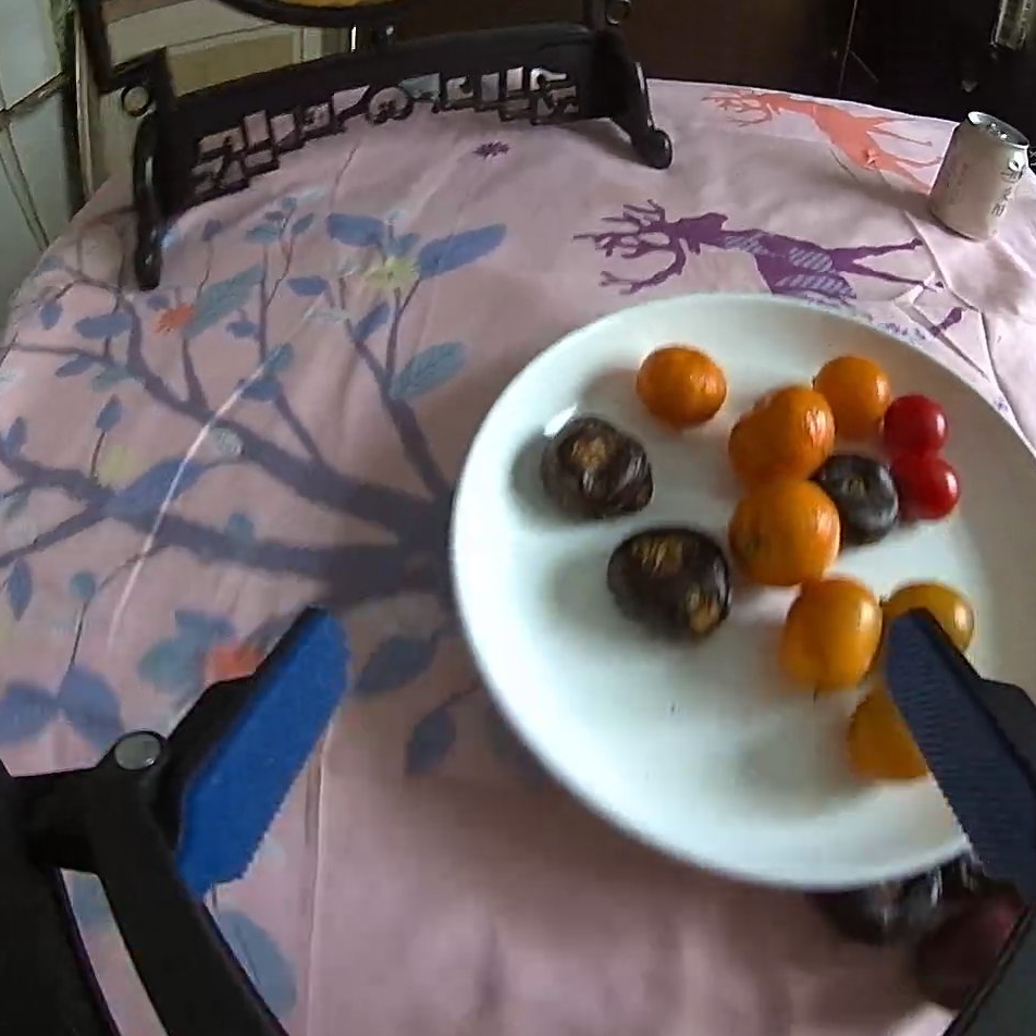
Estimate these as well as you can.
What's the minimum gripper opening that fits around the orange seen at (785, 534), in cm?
I'd put it at 4.0cm.
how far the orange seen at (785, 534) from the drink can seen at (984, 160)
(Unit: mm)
They're about 371mm apart.
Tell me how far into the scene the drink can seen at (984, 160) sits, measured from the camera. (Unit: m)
About 0.413m.
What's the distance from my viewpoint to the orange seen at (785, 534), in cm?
Around 22.0cm.
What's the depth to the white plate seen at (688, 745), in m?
I'd say 0.201m.
